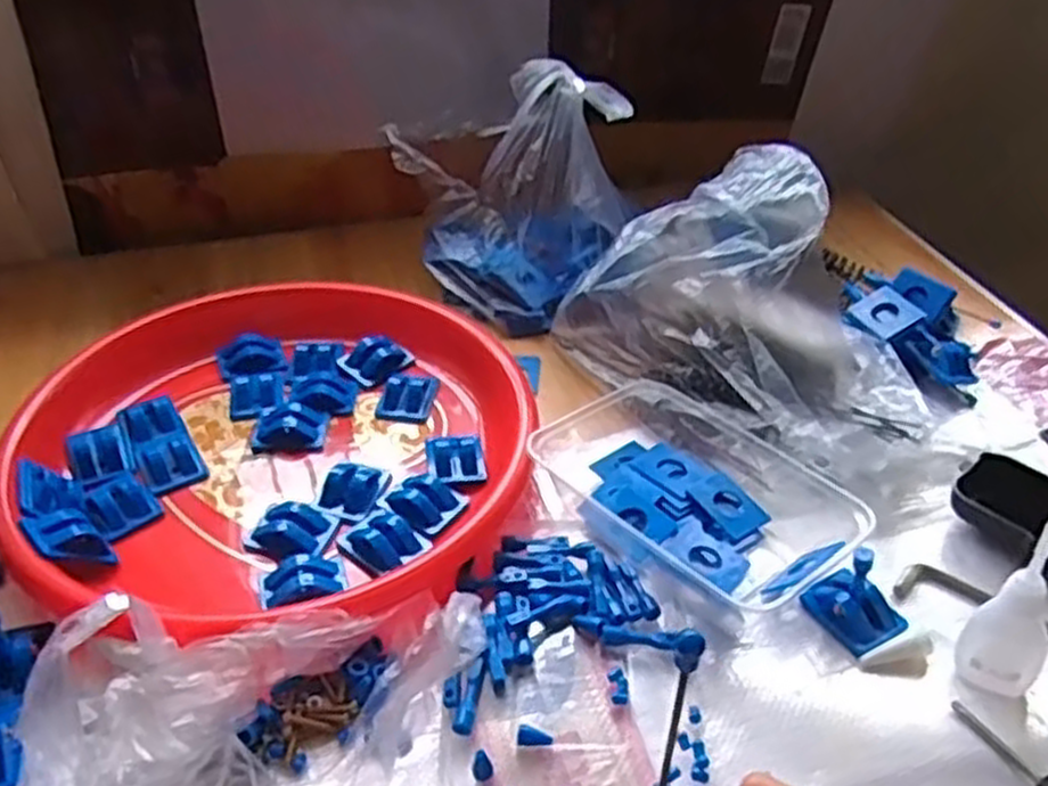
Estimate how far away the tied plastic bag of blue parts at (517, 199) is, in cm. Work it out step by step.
Edge pixels: (526, 62), (526, 336)
Actual span ≈ 19.8 cm
Span in the image = 336 - 62 = 274 px
Focal length ≈ 920 px
Distance from the camera = focal length * actual span / span in the image = 920 * 19.8 / 274 = 66.5 cm
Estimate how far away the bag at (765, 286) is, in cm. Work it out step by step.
Edge pixels: (705, 183), (871, 469)
Actual span ≈ 20.7 cm
Span in the image = sqrt((871 - 705)^2 + (469 - 183)^2) = 331 px
Distance from the camera = focal length * actual span / span in the image = 920 * 20.7 / 331 = 57.5 cm
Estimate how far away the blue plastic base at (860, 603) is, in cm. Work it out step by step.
Edge pixels: (835, 571), (890, 640)
Actual span ≈ 4.3 cm
Span in the image = sqrt((890 - 835)^2 + (640 - 571)^2) = 88 px
Distance from the camera = focal length * actual span / span in the image = 920 * 4.3 / 88 = 45.0 cm
